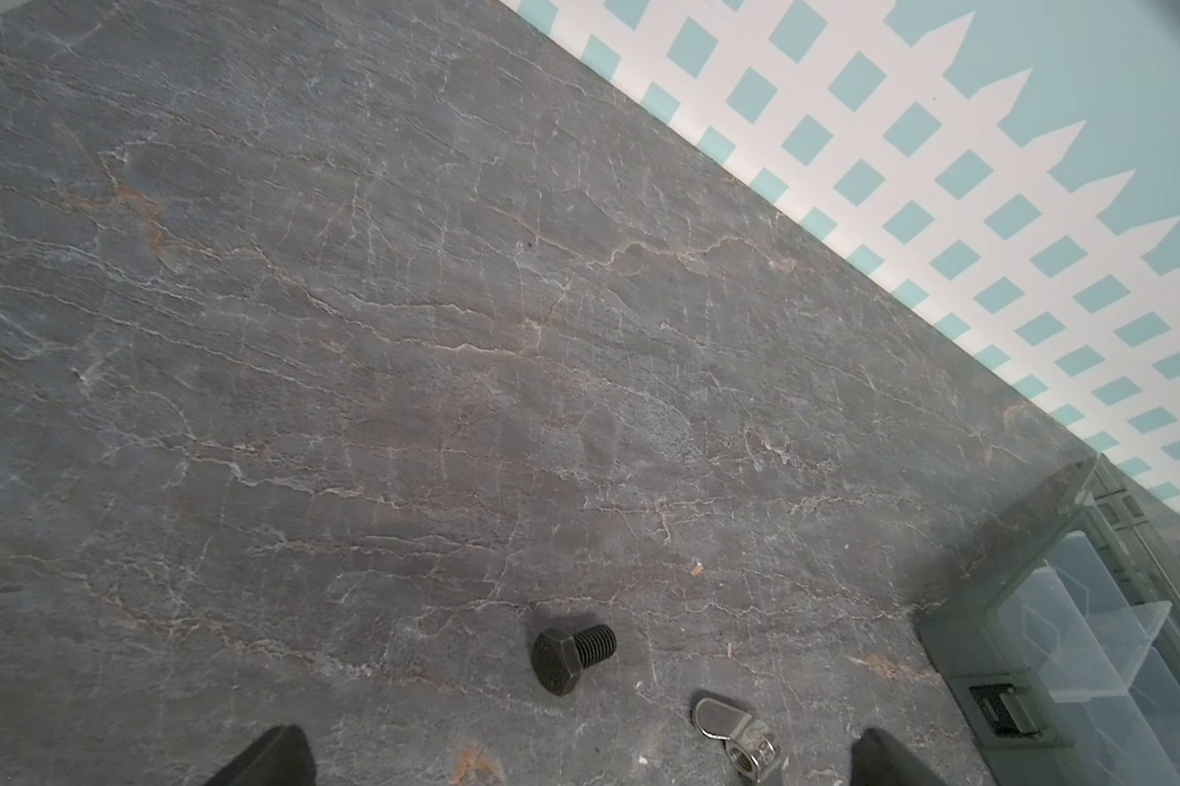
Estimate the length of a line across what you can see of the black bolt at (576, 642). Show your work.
Actual size ≈ 3.3 cm
Endpoints: (538, 678), (598, 624)
Size in pixels = √((598 − 538)² + (678 − 624)²) = 81 px
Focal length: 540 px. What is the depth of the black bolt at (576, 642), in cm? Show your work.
Distance from the camera = focal length × actual size ÷ size in pixels = 540 × 3.3 ÷ 81 = 22.0 cm
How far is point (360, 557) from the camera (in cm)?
21.3
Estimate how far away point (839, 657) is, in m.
0.30
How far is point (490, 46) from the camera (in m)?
0.38
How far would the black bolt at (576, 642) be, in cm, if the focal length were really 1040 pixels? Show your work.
Distance from the camera = focal length × actual size ÷ size in pixels = 1040 × 3.3 ÷ 81 = 42.4 cm
